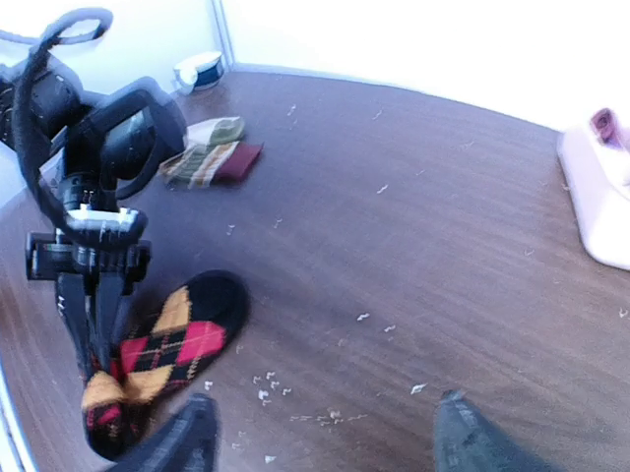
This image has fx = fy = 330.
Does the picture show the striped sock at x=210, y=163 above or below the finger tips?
above
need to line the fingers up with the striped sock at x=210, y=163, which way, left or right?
left
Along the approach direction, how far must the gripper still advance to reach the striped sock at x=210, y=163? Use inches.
13.6 inches
